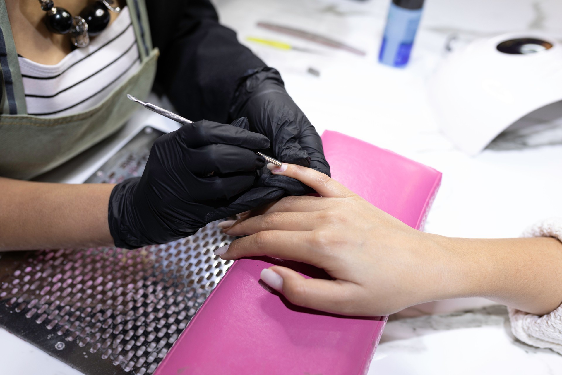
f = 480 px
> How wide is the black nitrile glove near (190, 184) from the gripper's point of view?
The real width of the black nitrile glove near (190, 184) is roughly 0.082m.
